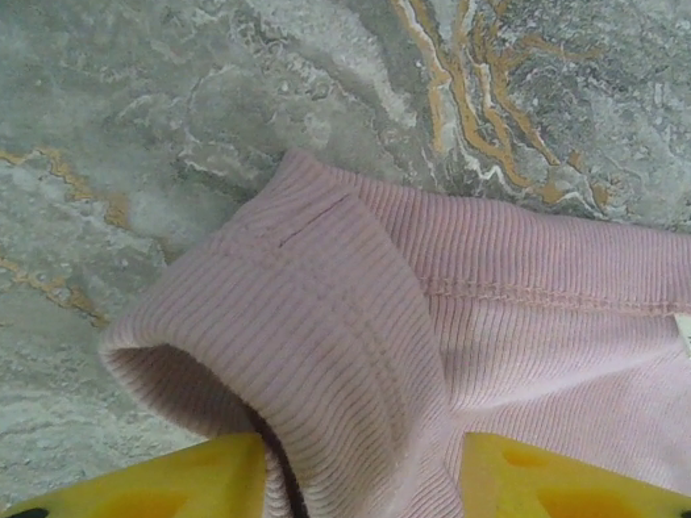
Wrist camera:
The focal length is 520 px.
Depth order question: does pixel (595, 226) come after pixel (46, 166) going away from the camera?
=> Yes.
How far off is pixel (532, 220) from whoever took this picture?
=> 12.1 centimetres.
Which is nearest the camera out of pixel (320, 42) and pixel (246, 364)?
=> Pixel (246, 364).
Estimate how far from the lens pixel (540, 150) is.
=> 12.3 centimetres.
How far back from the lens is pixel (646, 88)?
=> 12.7 centimetres.
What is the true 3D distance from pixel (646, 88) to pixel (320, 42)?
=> 8.4 centimetres.
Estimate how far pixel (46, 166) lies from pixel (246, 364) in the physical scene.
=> 5.9 centimetres.
